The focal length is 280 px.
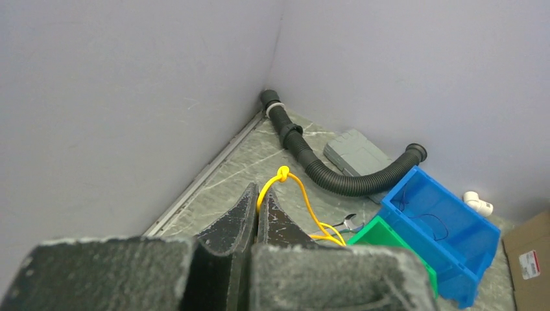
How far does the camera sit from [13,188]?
27.4cm

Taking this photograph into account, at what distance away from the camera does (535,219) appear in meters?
0.607

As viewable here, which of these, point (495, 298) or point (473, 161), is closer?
point (495, 298)

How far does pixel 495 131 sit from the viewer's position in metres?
0.615

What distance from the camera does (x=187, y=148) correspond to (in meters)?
0.561

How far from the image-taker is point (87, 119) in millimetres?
314

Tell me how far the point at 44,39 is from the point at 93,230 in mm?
285

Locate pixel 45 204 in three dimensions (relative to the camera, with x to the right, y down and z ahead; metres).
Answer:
(-0.261, 0.054, 0.316)

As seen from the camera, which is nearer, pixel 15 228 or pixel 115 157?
pixel 15 228

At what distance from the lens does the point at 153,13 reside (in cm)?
32.6

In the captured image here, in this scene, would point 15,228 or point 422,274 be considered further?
point 15,228

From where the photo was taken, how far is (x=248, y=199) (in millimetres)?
117

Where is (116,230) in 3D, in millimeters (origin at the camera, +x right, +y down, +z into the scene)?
(-267, 125, 470)

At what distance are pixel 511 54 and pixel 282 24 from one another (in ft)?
1.572

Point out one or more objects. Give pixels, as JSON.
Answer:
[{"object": "strung yellow wire", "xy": [283, 172]}]

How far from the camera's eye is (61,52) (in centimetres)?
25.4

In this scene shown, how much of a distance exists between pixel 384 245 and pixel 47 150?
56.8cm

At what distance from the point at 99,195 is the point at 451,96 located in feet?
2.299
